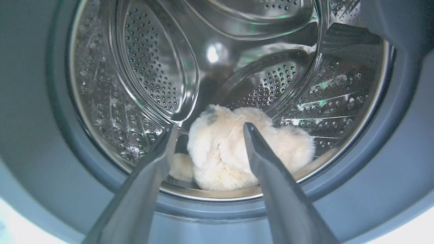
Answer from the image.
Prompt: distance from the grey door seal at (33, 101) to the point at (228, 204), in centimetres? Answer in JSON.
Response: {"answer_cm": 23.8}

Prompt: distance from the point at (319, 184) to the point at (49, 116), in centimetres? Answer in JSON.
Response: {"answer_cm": 28.4}

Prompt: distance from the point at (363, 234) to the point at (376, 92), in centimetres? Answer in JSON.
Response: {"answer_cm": 15.2}

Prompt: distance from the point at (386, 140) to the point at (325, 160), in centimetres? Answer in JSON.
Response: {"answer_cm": 7.4}

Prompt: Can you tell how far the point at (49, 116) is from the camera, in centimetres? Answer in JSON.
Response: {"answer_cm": 12.2}

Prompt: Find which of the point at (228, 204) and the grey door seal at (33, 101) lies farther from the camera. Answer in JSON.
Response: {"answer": "point at (228, 204)"}

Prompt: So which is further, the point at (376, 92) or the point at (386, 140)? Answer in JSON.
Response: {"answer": "point at (376, 92)"}

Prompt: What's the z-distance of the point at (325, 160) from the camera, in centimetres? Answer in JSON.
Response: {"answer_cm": 21.7}

